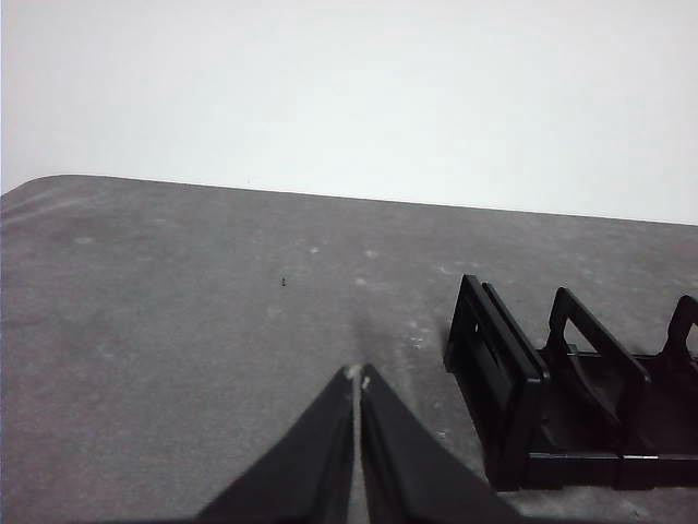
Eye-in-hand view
The spot at pixel (453, 52): more than 40 centimetres from the lens or not? -> yes
Could you work out the distance between the spot at pixel (300, 441) and the spot at pixel (137, 306)? Write numbers in words. -> thirty-seven centimetres
How far does the camera sit from the spot at pixel (398, 283)? Write numbers in words. -> fifty centimetres
The spot at pixel (137, 306) — depth? Write numbers in words. -> forty-one centimetres
I want to know how far the spot at pixel (404, 219) is from the camera. Write numbers in words. -> sixty-seven centimetres
which one closer to camera, the spot at pixel (300, 441) or the spot at pixel (63, 302)? -> the spot at pixel (300, 441)
